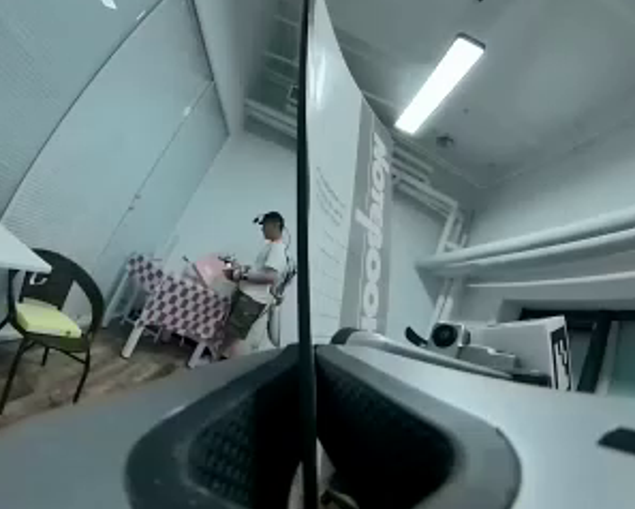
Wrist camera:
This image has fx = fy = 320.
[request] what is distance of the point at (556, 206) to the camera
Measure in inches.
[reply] Its depth is about 98.6 inches.
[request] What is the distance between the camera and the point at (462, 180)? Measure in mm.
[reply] I'd estimate 3723 millimetres.
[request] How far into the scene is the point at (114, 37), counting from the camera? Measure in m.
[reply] Maybe 1.180 metres.
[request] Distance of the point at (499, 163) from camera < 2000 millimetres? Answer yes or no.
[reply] No.
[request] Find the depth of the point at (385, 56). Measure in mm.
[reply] 2625 millimetres, roughly.
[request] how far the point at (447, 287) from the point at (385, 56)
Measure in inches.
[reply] approx 102.2 inches
